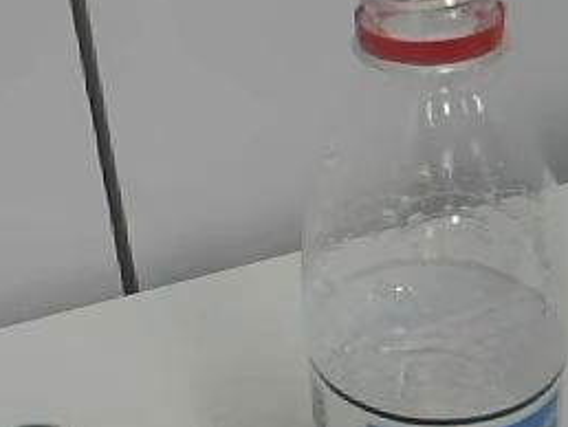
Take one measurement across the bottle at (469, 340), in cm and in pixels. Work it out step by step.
Actual span ~ 6.0 cm
Edge pixels: (311, 352), (564, 333)
Span in pixels = sqrt((564 - 311)**2 + (352 - 333)**2) = 254 px
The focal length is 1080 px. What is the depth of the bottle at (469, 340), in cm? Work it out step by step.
Distance = focal length * actual span / span in pixels = 1080 * 6.0 / 254 = 25.5 cm
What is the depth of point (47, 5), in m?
0.471
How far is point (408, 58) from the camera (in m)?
0.219
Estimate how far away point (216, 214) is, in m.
0.548
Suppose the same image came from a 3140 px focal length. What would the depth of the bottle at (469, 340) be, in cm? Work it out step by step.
Distance = focal length * actual span / span in pixels = 3140 * 6.0 / 254 = 74.2 cm
